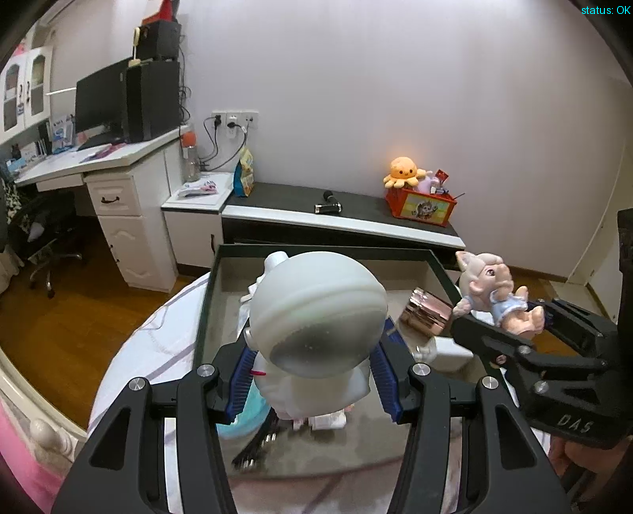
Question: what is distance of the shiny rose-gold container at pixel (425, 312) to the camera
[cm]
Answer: ~24.3 centimeters

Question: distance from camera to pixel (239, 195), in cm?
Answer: ~110.4 centimeters

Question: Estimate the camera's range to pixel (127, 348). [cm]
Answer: ~20.0 centimeters

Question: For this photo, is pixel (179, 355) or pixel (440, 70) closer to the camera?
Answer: pixel (179, 355)

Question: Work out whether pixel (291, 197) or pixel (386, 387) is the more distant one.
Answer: pixel (291, 197)

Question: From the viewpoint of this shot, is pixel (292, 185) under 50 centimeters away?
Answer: no

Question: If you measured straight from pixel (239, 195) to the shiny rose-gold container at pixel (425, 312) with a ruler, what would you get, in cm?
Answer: ~104.8 centimeters

